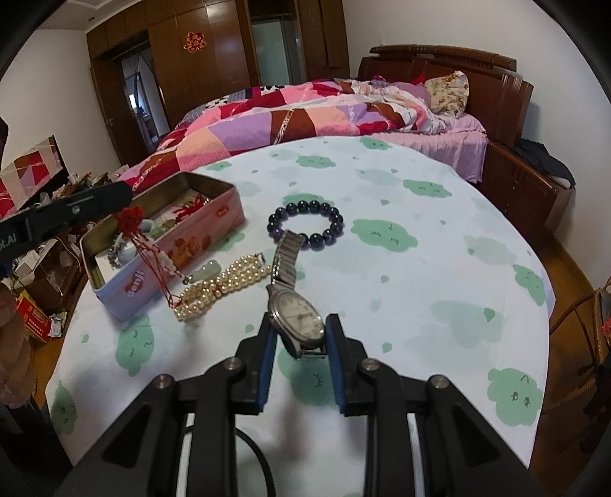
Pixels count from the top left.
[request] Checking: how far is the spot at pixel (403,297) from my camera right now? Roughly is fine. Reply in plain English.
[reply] Maybe 17 centimeters.
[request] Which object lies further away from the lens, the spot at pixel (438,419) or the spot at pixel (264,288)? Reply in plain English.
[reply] That's the spot at pixel (264,288).
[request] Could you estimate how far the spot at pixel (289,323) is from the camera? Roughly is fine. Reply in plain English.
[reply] Estimated at 11 centimeters.
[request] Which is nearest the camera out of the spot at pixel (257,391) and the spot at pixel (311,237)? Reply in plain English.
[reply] It's the spot at pixel (257,391).
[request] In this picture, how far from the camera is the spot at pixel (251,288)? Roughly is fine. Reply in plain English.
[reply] It's roughly 21 centimeters from the lens.
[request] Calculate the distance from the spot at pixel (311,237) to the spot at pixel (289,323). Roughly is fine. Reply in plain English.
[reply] Best guess: 13 centimeters.
